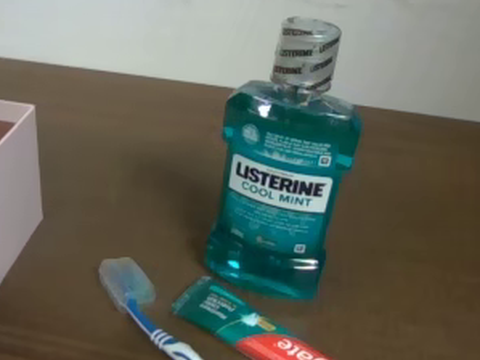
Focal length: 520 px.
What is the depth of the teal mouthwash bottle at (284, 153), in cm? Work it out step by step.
True size: about 7.1 cm
Endpoints: (225, 138), (348, 171)
Size in the image = sqrt((348 - 225)^2 + (171 - 138)^2) = 127 px
Distance = focal length * true size / size in the image = 520 * 7.1 / 127 = 29.1 cm
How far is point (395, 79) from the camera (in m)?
0.608
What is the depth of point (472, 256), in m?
0.397
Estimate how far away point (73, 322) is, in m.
0.306
